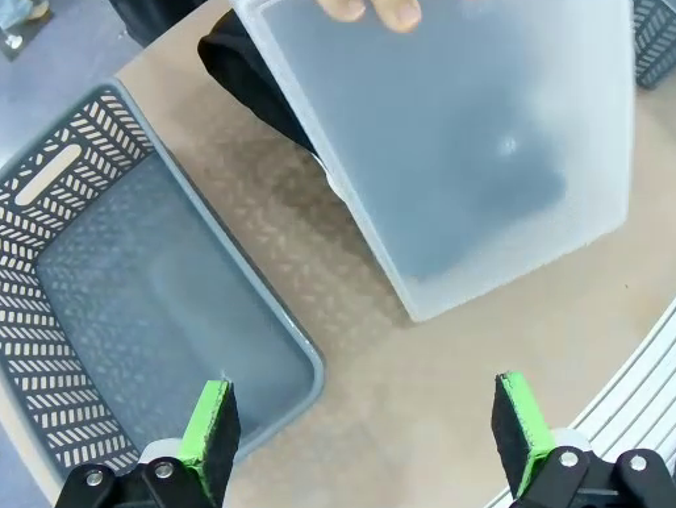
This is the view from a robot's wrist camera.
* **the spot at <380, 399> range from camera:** 0.400 meters
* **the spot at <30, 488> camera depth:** 1.228 meters
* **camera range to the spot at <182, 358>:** 0.417 meters
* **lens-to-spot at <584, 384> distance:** 0.385 meters
